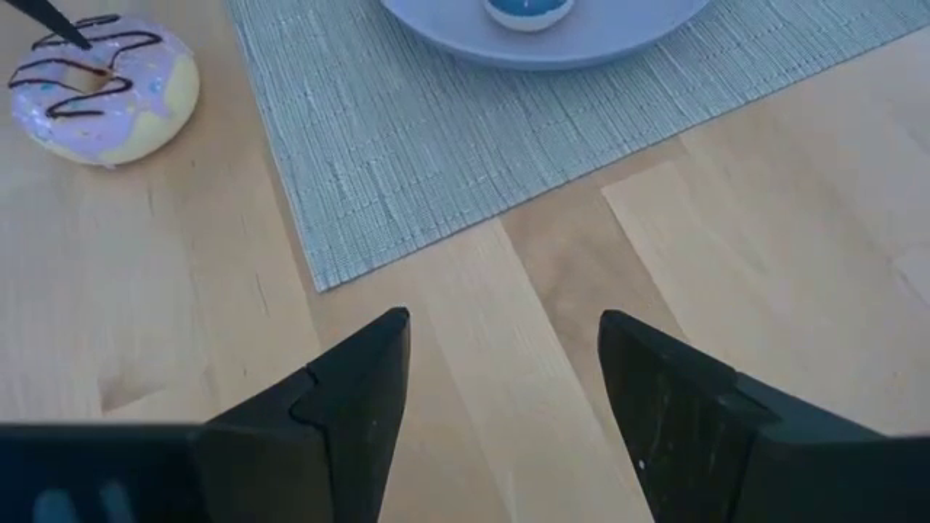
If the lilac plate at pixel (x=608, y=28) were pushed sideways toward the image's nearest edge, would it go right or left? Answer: right
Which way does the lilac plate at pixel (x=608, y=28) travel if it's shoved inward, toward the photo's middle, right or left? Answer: left
